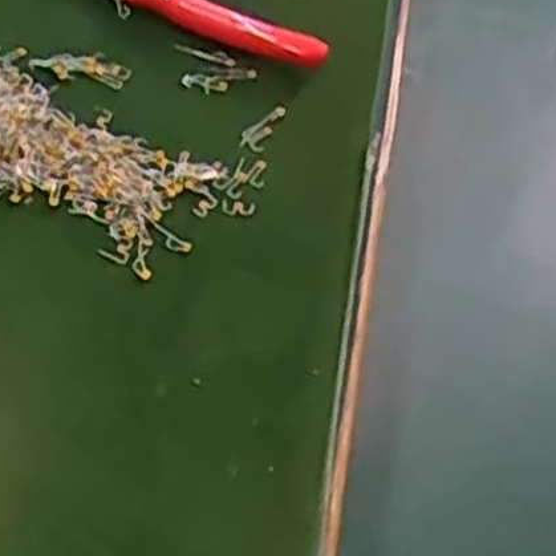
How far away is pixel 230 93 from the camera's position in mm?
429

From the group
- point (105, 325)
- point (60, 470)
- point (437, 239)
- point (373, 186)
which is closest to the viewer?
point (60, 470)

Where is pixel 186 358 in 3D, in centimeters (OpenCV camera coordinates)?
(-3.2, 2.8, 35.2)

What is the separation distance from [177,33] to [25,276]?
141mm

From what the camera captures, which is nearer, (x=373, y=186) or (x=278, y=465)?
(x=278, y=465)

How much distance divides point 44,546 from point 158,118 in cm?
19.0

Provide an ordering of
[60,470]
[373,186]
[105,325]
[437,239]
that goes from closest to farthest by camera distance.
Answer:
[60,470], [105,325], [373,186], [437,239]

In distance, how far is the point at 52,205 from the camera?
382mm

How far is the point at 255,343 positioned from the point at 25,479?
0.094 meters

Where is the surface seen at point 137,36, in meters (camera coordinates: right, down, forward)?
(-0.062, -0.106, 0.441)

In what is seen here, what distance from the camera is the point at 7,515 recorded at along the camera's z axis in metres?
0.311

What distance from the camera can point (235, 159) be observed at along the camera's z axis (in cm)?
41.0

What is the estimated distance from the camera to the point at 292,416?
0.347 metres

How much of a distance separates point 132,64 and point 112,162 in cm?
6.0

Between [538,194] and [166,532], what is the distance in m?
1.220

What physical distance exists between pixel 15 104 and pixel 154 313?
0.362 feet

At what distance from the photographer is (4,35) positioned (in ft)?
1.479

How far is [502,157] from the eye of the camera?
1448mm

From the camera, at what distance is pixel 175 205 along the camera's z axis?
0.390 meters

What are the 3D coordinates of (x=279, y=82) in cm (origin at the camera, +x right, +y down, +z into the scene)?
(0.0, -8.4, 43.8)

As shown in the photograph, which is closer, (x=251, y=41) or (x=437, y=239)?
(x=251, y=41)

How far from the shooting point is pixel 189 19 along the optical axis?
0.440 m

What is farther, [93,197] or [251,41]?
[251,41]
